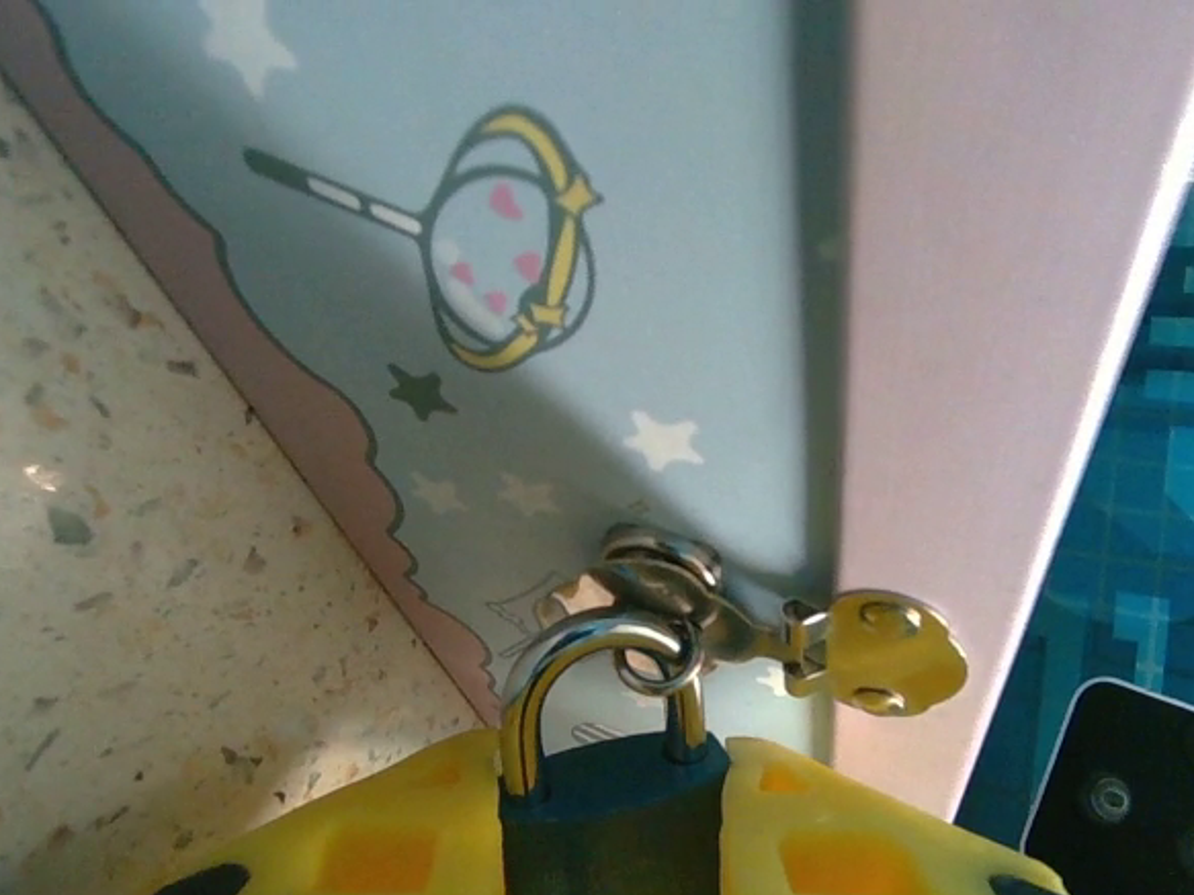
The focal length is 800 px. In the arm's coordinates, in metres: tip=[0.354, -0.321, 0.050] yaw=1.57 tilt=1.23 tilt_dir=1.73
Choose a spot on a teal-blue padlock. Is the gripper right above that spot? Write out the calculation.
Teal-blue padlock: pixel (609, 850)
Going straight down, the gripper lands at: (351, 718)
Offset right in the image ≈ -0.014 m, after correcting for the viewing angle (in raw pixels, the point is right of the landing spot)
Offset up in the image ≈ 0.004 m
Image right, in the arm's axes = (cos(yaw), sin(yaw)) = (cos(1.57), sin(1.57)) = (0.001, 1.000)
Image up, in the arm's axes = (-sin(yaw), cos(yaw)) = (-1.000, 0.001)
Move = offset right · image right + offset up · image up = -0.014 · (0.001, 1.000) + 0.004 · (-1.000, 0.001) = (-0.004, -0.014) m
New position = tip + move = (0.354, -0.321) + (-0.004, -0.014) = (0.350, -0.335) m
Length of the move = √((-0.004)² + (-0.014)²) = 0.015 m
Lined up (within 0.02 m)? 0.015 < 0.02, so yes
